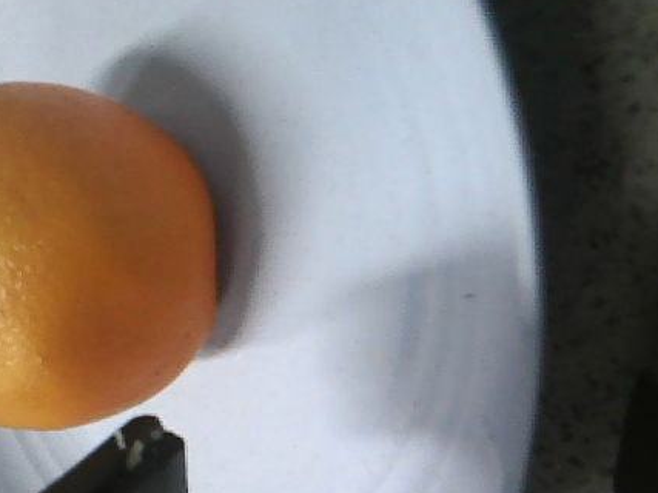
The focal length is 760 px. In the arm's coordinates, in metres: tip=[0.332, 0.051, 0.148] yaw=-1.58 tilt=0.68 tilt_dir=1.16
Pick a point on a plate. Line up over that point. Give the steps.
Plate: pixel (312, 46)
Spot straight below the gripper: (470, 429)
Gap right in the picture: about -0.045 m
Gap up in the picture: about 0.072 m
Picture right, in the arm's axes = (cos(yaw), sin(yaw)) = (cos(-1.58), sin(-1.58)) = (-0.009, -1.000)
Picture up, in the arm's axes = (-sin(yaw), cos(yaw)) = (1.000, -0.009)
Move = gap right * picture right + gap up * picture up = -0.045 * (-0.009, -1.000) + 0.072 * (1.000, -0.009) = (0.072, 0.044) m
Goal = tip + move = (0.332, 0.051) + (0.072, 0.044) = (0.404, 0.095) m
Length of the move = sqrt(0.072^2 + 0.044^2) = 0.084 m
Lined up already (within 0.02 m)? 0.084 >= 0.02, so no
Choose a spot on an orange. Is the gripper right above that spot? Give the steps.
Orange: pixel (54, 291)
Spot straight below the gripper: (470, 429)
Gap right in the picture: about -0.060 m
Gap up in the picture: about 0.025 m
Picture right, in the arm's axes = (cos(yaw), sin(yaw)) = (cos(-1.58), sin(-1.58)) = (-0.009, -1.000)
Picture up, in the arm's axes = (-sin(yaw), cos(yaw)) = (1.000, -0.009)
Move = gap right * picture right + gap up * picture up = -0.060 * (-0.009, -1.000) + 0.025 * (1.000, -0.009) = (0.026, 0.060) m
Goal = tip + move = (0.332, 0.051) + (0.026, 0.060) = (0.358, 0.111) m
Length of the move = sqrt(0.026^2 + 0.060^2) = 0.065 m
Lined up (within 0.02 m)? 0.065 >= 0.02, so no
